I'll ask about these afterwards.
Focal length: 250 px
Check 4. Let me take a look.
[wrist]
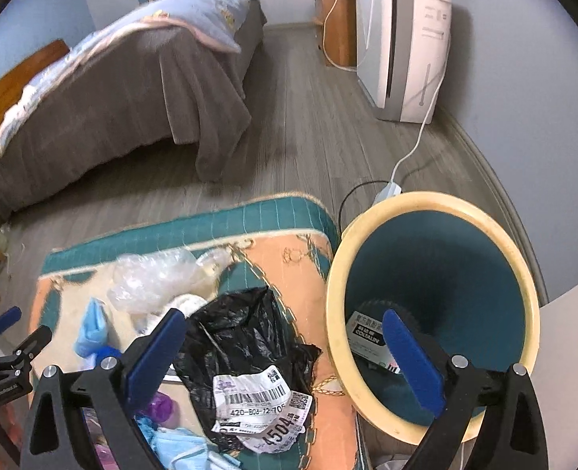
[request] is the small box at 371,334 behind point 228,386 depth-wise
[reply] Yes.
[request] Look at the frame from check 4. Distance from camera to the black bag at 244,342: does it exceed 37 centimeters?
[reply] No.
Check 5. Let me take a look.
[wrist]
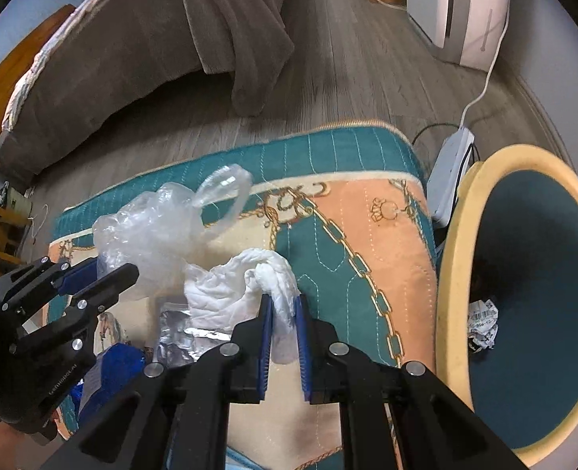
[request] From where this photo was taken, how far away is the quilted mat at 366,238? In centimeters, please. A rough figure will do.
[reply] 16 centimeters.
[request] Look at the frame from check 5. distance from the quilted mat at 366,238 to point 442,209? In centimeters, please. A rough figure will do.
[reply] 24 centimeters.
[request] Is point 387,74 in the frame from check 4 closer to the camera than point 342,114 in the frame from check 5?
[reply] No.
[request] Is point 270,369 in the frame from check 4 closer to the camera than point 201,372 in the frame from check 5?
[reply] No.
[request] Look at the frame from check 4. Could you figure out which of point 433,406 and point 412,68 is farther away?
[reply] Point 412,68.
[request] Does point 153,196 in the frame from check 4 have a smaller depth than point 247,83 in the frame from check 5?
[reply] No.
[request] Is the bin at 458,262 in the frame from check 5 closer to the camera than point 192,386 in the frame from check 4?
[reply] Yes.
